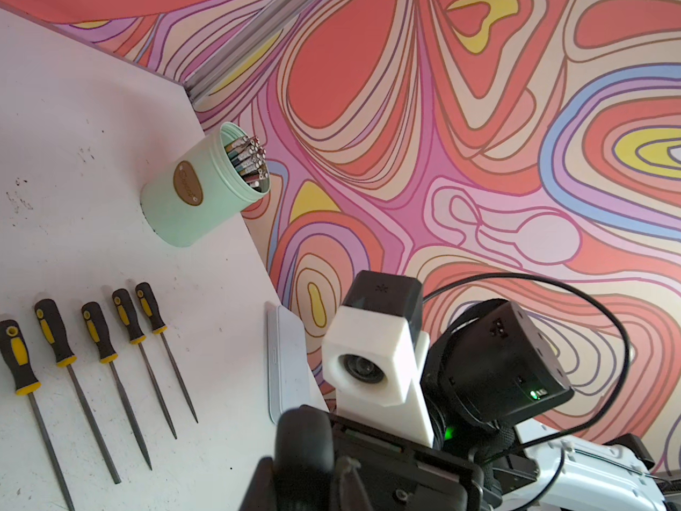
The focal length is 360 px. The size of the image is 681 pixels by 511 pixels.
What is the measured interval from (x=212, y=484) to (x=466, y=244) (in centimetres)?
54.5

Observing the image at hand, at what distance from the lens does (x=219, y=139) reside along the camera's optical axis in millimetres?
447

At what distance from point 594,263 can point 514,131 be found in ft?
0.792

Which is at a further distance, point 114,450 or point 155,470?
point 155,470

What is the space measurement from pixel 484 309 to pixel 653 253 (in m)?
0.549

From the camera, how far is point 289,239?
777 mm

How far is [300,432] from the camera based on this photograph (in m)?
0.083

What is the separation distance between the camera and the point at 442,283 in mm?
704

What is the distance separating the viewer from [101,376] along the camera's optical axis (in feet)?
1.109

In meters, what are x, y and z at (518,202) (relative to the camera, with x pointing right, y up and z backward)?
(0.299, 0.083, -0.659)

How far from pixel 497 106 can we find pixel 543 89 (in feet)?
0.221

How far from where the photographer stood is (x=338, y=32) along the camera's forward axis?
0.711 m

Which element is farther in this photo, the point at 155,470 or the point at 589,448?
the point at 589,448

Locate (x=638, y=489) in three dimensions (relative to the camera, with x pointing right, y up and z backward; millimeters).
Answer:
(288, -215, -375)

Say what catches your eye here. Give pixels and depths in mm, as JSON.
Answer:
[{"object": "mint-green cup", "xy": [196, 192], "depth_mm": 461}]

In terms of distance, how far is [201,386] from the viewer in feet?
1.476

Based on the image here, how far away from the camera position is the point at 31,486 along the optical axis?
0.827 ft

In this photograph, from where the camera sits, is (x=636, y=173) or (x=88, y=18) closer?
(x=88, y=18)
